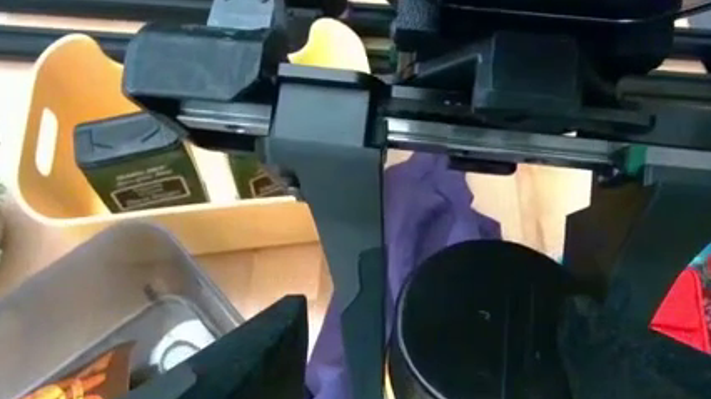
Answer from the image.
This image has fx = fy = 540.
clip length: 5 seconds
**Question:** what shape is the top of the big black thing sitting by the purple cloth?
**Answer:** round, like a circle

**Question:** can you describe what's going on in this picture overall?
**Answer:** it's a close-up view past dark gripper parts and a metal rail, looking down at a light wooden surface. there's a yellow-orange tray with dark green containers in it, a grey bin at the lower left, some purple cloth and a round black object. a bit of something red shows at the right edge.

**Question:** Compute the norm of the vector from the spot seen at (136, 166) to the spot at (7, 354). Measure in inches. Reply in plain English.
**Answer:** Going straight from the spot seen at (136, 166) to the spot at (7, 354) covers 4.7 in.

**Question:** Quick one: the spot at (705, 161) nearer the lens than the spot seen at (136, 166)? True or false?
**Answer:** True

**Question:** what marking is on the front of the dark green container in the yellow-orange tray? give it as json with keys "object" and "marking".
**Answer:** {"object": "dark green container", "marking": "light-coloured label with a border and text"}

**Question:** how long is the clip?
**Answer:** 5 seconds

